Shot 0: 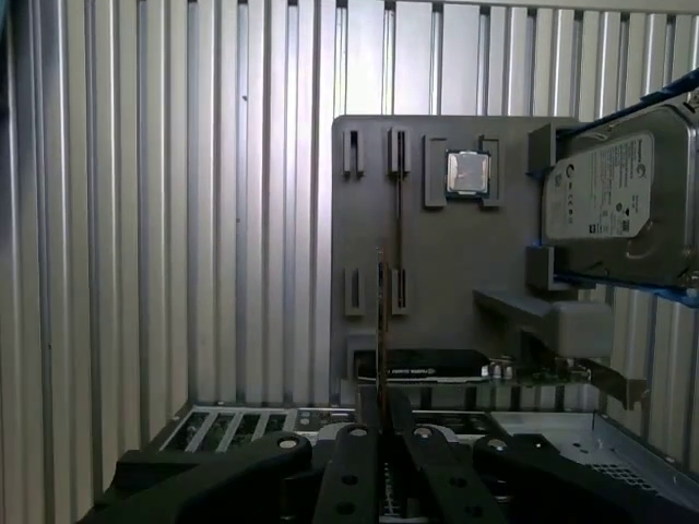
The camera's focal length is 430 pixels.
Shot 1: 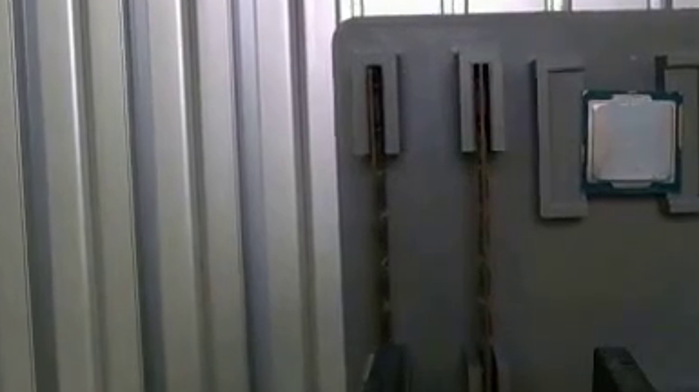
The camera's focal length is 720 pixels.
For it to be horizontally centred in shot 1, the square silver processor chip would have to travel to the left.
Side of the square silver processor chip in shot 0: right.
